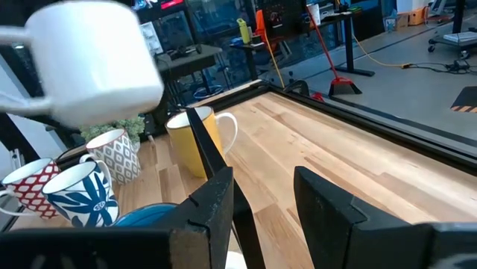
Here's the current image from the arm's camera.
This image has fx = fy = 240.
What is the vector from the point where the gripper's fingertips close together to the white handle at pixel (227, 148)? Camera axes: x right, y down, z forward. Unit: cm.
(-4.3, 0.9, 39.0)
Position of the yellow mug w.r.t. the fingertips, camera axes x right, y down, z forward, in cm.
(-13.6, -3.5, 35.2)
